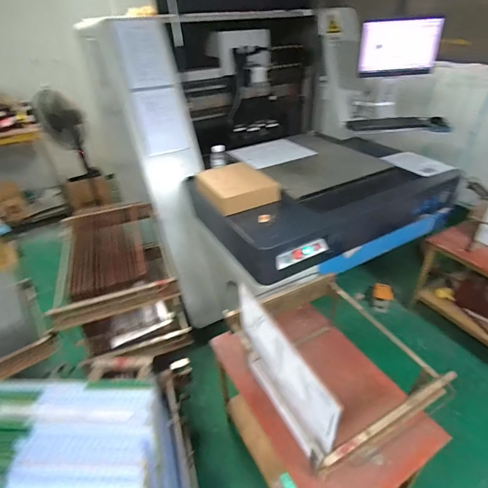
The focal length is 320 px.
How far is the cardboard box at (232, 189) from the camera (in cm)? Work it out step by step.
Endpoints: (203, 197), (271, 178)
True size: about 31.3 cm
Size in the image = sqrt((271 - 203)^2 + (197 - 178)^2) = 71 px
Depth = focal length * true size / size in the image = 320 * 31.3 / 71 = 141.1 cm
